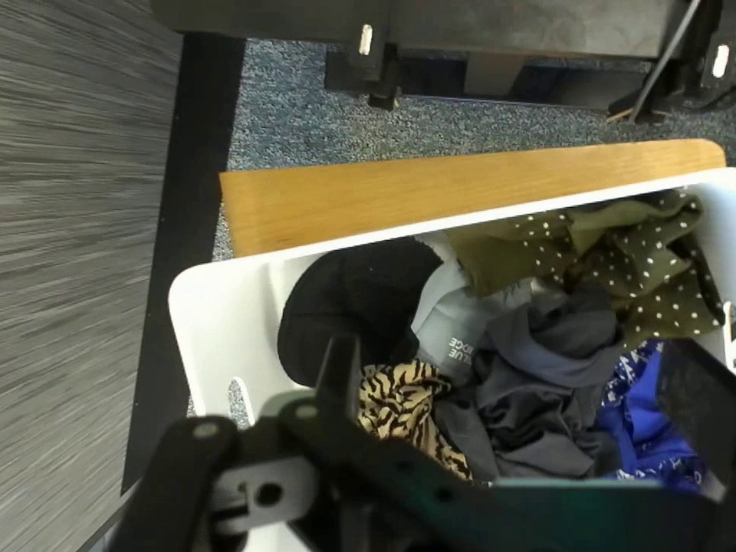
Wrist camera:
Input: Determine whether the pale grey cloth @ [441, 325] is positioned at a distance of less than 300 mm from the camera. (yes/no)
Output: No
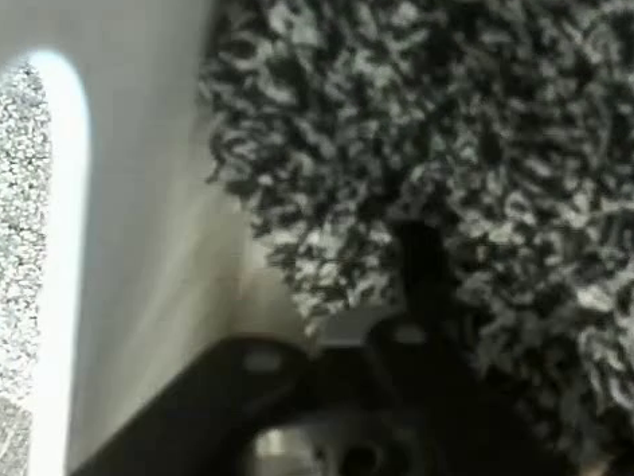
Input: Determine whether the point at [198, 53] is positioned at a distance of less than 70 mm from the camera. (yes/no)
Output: No
